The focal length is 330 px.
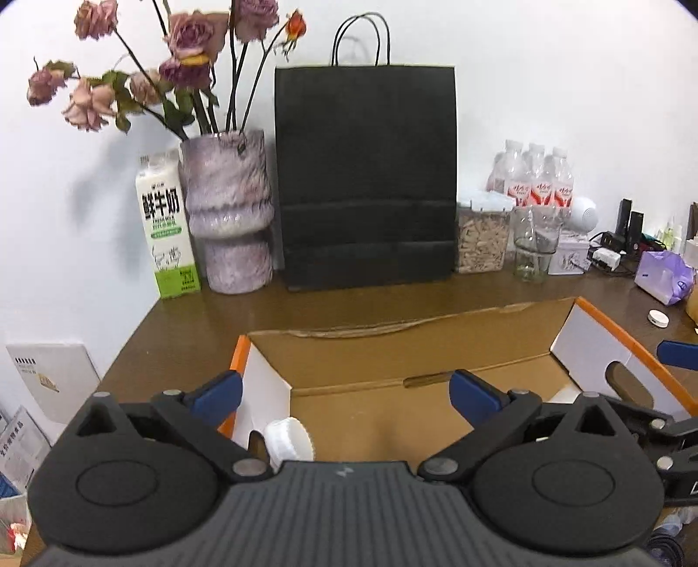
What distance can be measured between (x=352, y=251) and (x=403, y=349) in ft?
0.74

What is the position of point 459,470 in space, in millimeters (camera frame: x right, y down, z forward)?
(23, 37, 58)

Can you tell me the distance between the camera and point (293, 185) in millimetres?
429

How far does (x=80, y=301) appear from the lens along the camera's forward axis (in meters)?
0.58

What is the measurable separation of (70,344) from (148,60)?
70.8 centimetres

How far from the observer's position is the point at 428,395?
0.28 metres

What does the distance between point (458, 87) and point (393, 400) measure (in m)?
0.53

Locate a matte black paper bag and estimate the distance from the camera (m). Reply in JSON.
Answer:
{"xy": [367, 175], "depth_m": 0.432}

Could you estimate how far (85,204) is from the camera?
1.611 ft

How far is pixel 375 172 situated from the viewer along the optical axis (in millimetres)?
431

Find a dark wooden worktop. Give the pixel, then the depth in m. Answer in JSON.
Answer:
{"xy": [205, 323], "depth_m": 0.413}

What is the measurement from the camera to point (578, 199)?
547mm

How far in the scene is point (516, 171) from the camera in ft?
1.69

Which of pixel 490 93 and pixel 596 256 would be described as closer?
pixel 490 93

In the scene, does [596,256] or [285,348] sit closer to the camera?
[285,348]

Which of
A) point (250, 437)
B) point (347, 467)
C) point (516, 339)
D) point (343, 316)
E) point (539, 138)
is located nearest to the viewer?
point (347, 467)

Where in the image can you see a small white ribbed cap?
[288,443]

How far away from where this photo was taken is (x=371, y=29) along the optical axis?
0.42 meters

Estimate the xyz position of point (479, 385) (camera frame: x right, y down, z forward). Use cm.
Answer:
(5.1, 3.6, 11.3)

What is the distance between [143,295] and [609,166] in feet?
3.63
